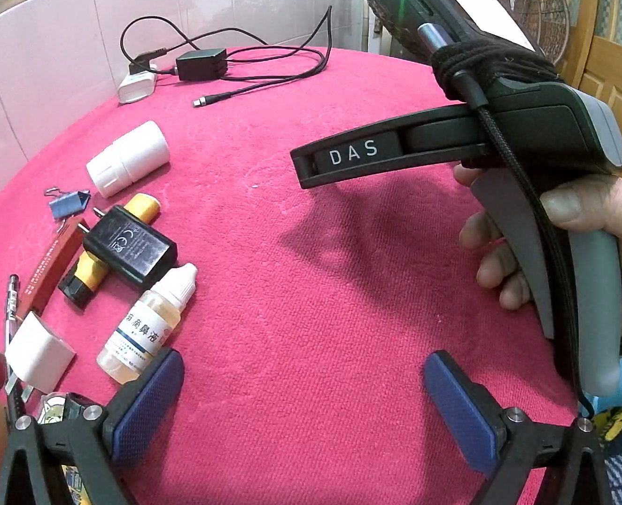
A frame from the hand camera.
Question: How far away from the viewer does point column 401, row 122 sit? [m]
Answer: 0.091

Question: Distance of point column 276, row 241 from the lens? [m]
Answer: 0.151

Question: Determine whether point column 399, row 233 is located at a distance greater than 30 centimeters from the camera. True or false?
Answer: false

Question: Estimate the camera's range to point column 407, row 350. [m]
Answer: 0.114

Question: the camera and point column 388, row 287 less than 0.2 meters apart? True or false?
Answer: true

